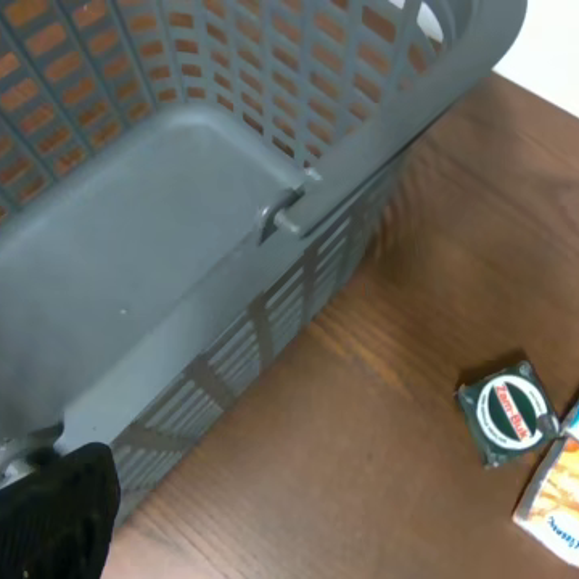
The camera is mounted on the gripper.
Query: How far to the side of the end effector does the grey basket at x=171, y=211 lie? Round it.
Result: 6 inches to the left, more or less.
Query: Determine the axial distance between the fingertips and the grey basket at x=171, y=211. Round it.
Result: 14 inches ahead.
